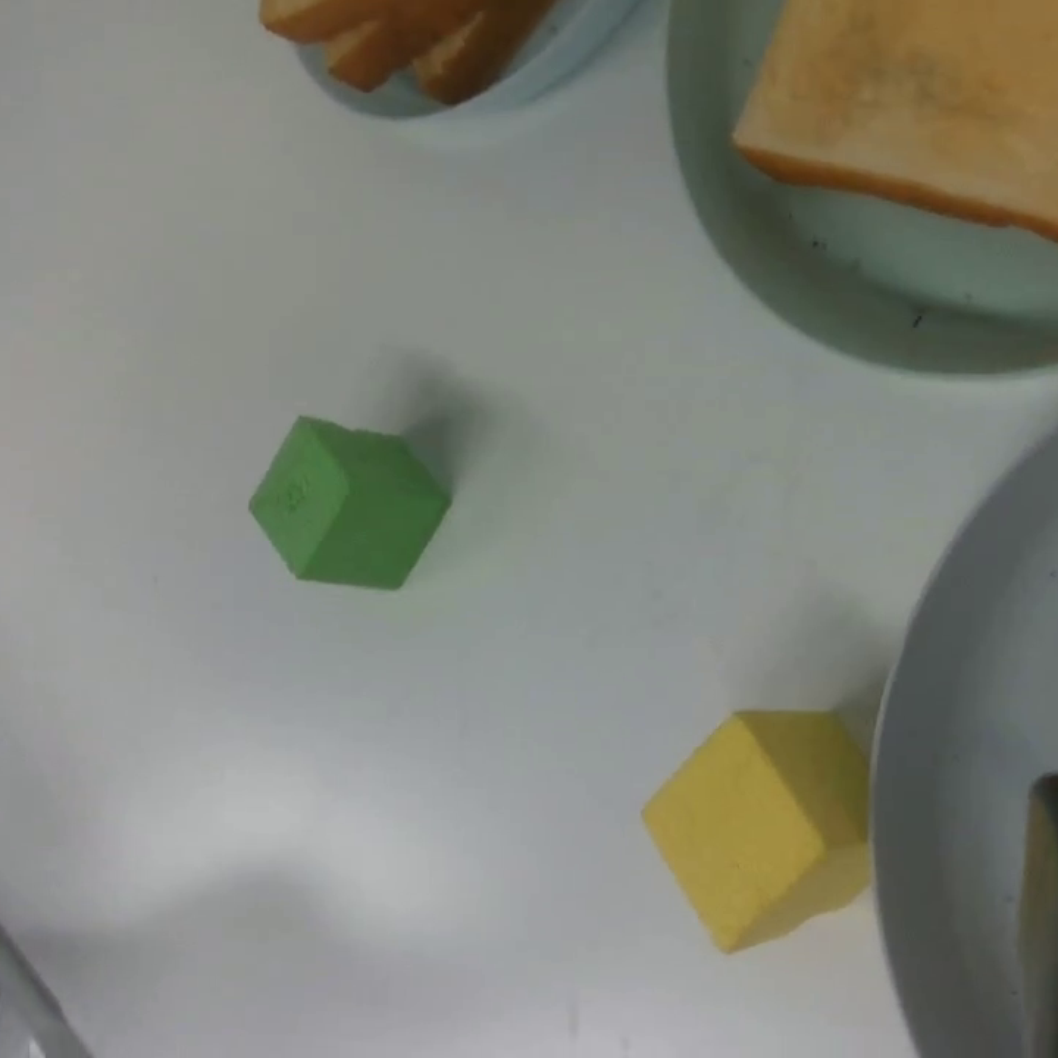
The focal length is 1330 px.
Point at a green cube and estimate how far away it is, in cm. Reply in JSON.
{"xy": [351, 501], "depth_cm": 36.0}
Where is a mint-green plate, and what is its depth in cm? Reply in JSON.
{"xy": [926, 291], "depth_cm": 28.9}
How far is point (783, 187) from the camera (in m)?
0.315
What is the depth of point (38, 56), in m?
0.587
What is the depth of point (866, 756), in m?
0.288
